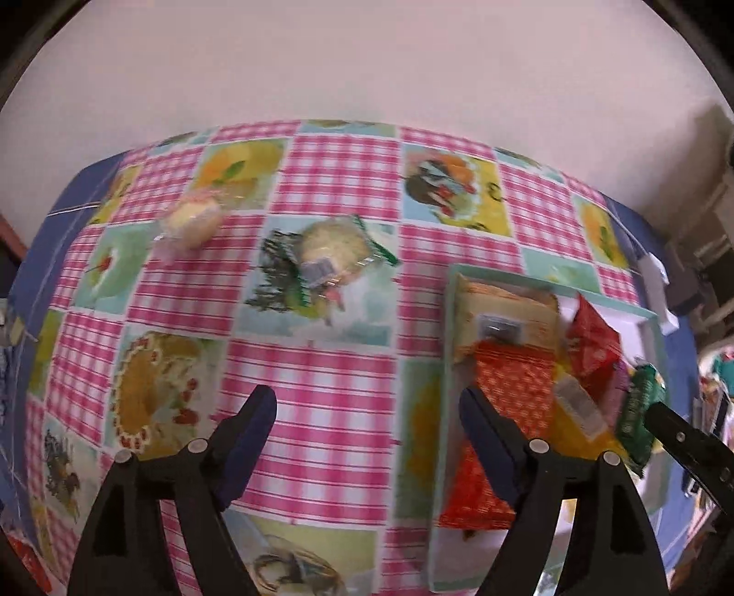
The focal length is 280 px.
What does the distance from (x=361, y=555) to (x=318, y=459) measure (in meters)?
0.079

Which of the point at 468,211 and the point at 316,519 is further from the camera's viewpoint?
the point at 468,211

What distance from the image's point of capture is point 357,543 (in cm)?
14.4

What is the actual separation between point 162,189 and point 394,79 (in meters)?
0.318

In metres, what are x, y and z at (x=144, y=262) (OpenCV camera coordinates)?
(-0.228, -0.054, 0.221)

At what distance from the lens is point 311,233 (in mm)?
216

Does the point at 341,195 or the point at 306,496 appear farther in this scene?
the point at 341,195

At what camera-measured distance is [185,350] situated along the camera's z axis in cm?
19.0

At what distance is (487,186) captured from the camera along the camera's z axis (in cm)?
27.9

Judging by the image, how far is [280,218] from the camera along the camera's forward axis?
0.246 metres

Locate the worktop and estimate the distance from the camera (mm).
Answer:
(321, 367), 194 mm

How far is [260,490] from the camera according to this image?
15.4 cm

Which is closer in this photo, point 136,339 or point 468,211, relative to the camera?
point 136,339

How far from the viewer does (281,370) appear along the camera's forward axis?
0.627ft

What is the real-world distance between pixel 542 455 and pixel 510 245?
0.240 metres

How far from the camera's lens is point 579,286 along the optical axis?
0.242 meters

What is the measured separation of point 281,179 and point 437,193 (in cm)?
16.5

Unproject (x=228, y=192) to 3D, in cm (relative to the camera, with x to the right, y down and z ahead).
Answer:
(-14.7, -13.0, 25.7)
